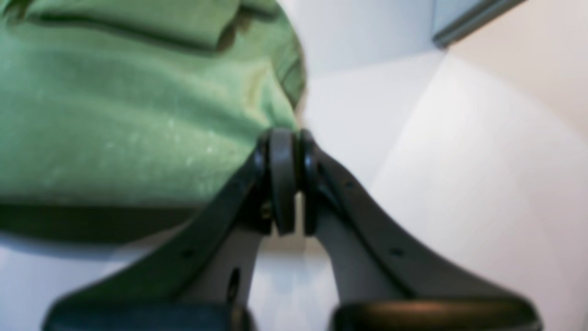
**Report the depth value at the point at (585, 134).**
~34.4 cm

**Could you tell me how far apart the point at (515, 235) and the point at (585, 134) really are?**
~20.8 cm

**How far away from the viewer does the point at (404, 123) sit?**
~25.3 cm

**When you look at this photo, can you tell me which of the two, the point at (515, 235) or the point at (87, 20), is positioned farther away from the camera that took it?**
the point at (515, 235)

